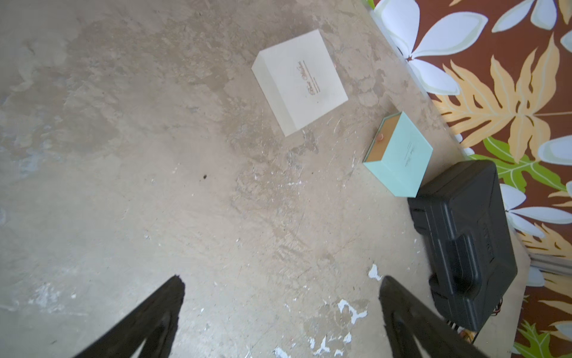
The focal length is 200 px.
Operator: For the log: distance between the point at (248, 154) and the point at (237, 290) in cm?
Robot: 15.1 cm.
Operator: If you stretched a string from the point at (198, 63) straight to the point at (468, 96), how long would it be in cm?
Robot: 49.4 cm.
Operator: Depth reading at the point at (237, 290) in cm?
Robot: 23.6 cm.
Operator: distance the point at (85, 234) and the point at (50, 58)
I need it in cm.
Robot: 15.1 cm.
